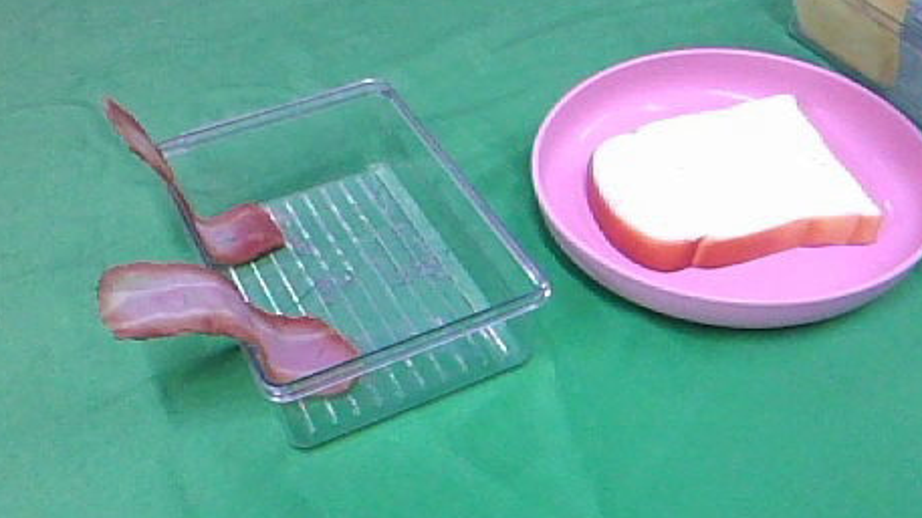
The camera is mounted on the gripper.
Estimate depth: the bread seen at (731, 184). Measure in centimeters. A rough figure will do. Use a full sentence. The distance between the lens and the bread seen at (731, 184) is 51 cm.
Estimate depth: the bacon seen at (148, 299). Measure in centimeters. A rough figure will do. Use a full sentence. The distance between the lens and the bacon seen at (148, 299) is 41 cm.
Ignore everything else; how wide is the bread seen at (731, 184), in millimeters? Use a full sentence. The width of the bread seen at (731, 184) is 131 mm.
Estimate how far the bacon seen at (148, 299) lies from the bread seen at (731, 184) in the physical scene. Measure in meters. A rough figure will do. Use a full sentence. The segment joining the bread seen at (731, 184) and the bacon seen at (148, 299) has a length of 0.29 m.
